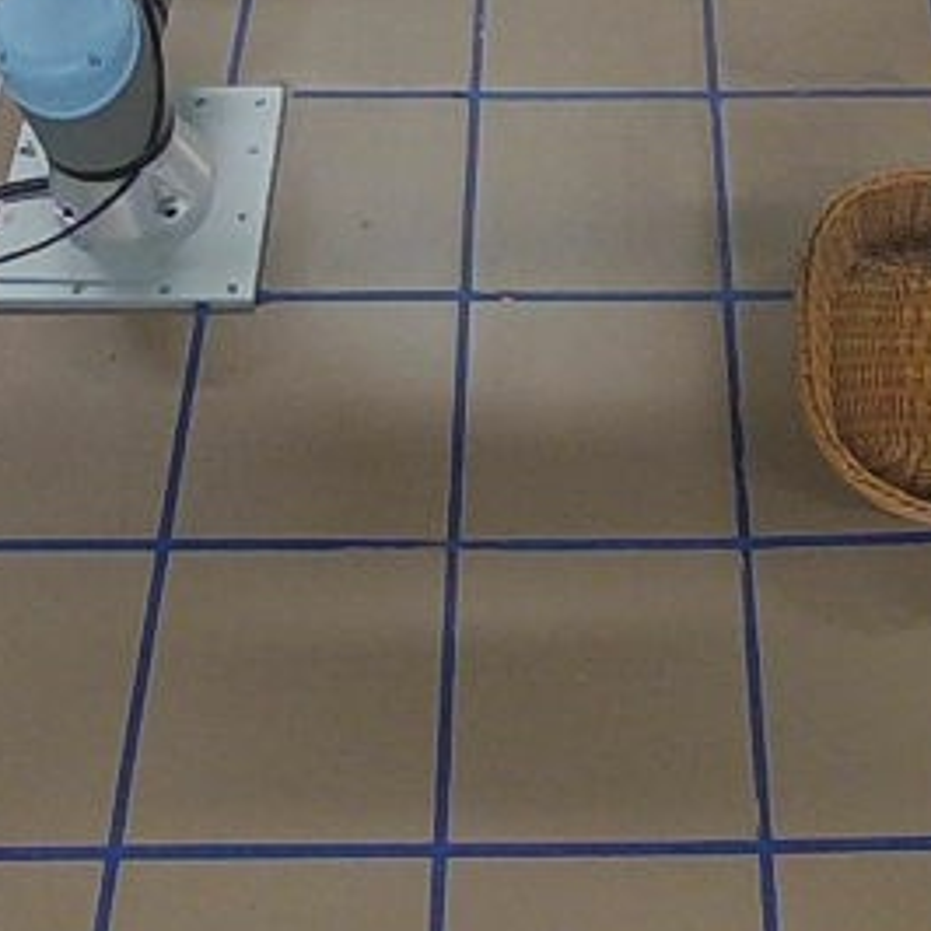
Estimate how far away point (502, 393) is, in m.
1.133
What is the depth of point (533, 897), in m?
0.930
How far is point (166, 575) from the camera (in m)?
1.054
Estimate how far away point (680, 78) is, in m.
1.313
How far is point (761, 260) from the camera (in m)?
1.200
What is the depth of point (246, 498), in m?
1.086
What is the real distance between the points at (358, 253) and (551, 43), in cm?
31.6
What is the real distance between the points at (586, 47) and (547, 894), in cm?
81.6
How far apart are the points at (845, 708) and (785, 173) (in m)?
0.518
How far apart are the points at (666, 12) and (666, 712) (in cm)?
73.2
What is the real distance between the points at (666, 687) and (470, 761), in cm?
16.0
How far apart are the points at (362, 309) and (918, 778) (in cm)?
61.6
